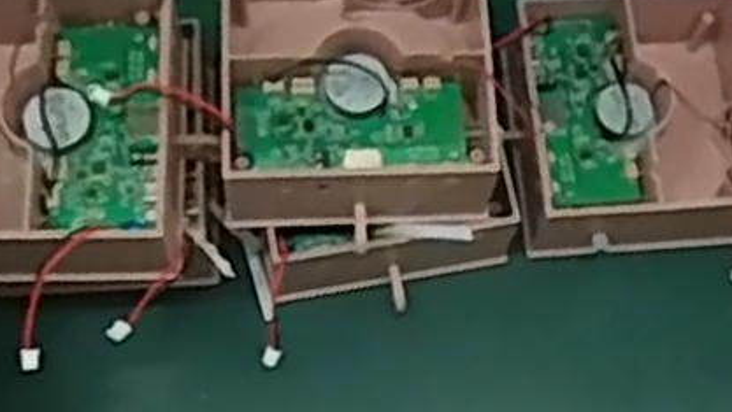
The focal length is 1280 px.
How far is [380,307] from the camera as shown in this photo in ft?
1.724

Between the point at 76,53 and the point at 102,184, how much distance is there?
53 millimetres

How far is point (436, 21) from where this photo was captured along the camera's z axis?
51.8cm

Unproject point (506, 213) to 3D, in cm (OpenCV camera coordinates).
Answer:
(5.6, 0.3, 50.7)

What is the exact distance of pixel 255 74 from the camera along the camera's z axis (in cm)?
47.4

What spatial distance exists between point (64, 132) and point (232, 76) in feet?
0.210

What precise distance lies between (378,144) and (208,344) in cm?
11.4

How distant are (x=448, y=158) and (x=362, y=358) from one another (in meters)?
0.098

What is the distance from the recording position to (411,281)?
1.740ft

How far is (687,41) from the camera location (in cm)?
57.7

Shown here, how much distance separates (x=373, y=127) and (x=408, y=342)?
101 mm

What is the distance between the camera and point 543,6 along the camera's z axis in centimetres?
54.7

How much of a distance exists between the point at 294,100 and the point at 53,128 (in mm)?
87

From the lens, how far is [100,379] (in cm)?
51.1

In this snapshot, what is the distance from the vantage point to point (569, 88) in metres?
0.540

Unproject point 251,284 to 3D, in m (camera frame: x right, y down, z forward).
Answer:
(-0.047, 0.033, 0.529)

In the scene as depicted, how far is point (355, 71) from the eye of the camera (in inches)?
18.70

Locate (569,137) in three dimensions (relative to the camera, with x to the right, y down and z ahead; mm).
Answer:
(85, -29, 532)
